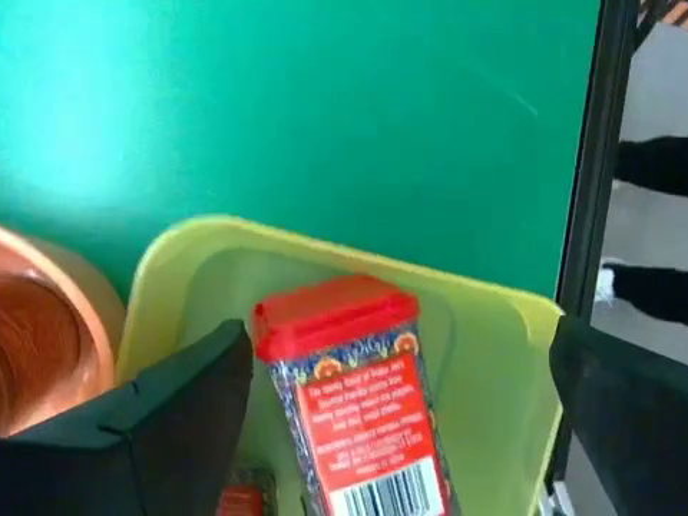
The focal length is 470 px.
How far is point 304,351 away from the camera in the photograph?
12.3 cm

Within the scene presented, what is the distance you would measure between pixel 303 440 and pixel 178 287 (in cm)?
7.1

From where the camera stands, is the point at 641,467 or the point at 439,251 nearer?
the point at 641,467

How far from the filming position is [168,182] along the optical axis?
0.566ft

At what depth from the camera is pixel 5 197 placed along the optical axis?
6.35 inches

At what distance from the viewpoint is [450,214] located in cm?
19.8

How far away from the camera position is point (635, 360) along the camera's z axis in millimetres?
78

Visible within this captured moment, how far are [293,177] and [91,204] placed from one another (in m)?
0.073

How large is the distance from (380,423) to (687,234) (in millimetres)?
1399

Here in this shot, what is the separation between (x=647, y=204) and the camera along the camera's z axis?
1160 millimetres

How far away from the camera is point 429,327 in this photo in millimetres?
199

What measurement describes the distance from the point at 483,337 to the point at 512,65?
4.70 inches

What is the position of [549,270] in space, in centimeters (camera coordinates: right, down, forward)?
(9.5, 0.6, 21.1)

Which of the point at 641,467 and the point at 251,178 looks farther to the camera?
the point at 251,178

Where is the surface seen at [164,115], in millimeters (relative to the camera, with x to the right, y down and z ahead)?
(-65, -52, 170)

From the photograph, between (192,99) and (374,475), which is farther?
(192,99)

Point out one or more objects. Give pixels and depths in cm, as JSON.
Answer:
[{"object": "pink-red box", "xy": [351, 394], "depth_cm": 12.6}]

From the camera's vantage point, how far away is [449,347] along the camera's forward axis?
202 mm
